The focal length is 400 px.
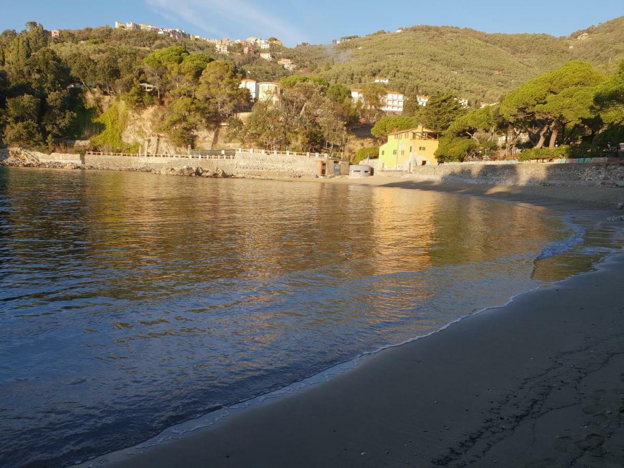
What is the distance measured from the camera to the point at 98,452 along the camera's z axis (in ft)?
11.0

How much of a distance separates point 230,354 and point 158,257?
21.8 ft

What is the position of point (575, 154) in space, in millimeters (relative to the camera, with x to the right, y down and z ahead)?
(26065, -7848, 39094)

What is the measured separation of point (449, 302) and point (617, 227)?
15.5 metres

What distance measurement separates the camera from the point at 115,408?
396 cm

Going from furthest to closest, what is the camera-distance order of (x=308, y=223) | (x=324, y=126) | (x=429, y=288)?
(x=324, y=126)
(x=308, y=223)
(x=429, y=288)

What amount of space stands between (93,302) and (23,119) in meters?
90.7

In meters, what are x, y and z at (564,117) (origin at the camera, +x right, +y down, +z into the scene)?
(26.00, -11.97, 40.69)

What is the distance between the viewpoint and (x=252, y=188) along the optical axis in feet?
143

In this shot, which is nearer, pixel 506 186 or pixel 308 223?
pixel 308 223

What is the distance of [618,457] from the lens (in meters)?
2.91

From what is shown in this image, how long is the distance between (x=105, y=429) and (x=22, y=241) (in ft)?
38.2

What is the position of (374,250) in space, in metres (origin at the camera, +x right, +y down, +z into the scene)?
(2.01, 0.53, 12.75)

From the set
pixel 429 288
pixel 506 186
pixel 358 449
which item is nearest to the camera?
pixel 358 449

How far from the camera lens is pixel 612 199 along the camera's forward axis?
2873 centimetres

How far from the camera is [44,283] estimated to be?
8.35 m

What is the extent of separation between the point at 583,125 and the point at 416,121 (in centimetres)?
3425

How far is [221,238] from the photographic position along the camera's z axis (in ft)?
46.4

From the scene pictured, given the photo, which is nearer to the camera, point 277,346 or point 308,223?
point 277,346

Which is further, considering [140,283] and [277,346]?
[140,283]

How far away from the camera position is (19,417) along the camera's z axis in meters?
3.78

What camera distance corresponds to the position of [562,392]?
13.1ft

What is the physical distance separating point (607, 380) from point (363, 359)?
2644mm
